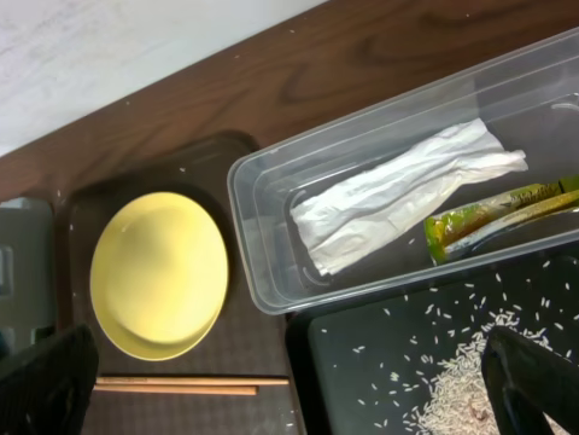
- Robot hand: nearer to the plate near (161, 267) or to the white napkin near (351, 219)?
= white napkin
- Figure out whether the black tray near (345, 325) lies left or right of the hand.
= right
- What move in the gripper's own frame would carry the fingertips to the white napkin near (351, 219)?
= 6.2cm right, 8.8cm down and 26.9cm forward
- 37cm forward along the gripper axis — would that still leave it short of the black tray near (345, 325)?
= nope
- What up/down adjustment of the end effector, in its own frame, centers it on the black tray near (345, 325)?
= 18.2cm down
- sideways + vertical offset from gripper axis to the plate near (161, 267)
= 14.7cm left and 17.4cm down
